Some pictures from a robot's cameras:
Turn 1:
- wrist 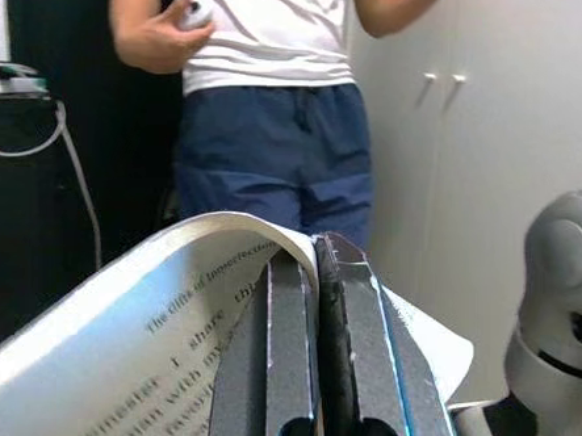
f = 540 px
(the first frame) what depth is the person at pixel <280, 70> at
Maybe 959 millimetres.
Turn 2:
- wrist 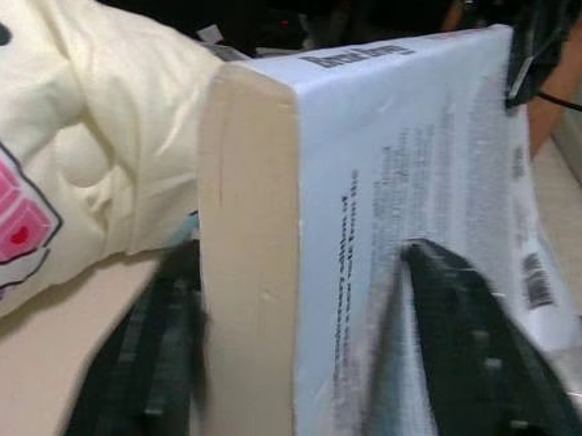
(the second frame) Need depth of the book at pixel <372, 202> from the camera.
Approximately 96 millimetres.
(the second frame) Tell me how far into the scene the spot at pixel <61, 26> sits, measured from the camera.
277 millimetres or so.
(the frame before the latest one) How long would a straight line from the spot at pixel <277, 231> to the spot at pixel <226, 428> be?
Best guess: 39 millimetres.
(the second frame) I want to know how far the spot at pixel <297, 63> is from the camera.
79 millimetres, roughly.
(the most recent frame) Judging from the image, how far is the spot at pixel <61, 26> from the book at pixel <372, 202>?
That's roughly 249 millimetres.
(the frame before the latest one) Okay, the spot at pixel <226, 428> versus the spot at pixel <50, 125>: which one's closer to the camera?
The spot at pixel <226, 428>.
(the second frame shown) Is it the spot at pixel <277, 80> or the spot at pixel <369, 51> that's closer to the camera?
The spot at pixel <277, 80> is the nearer one.
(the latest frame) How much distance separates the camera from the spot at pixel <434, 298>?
The camera is 95 millimetres from the spot at pixel <434, 298>.
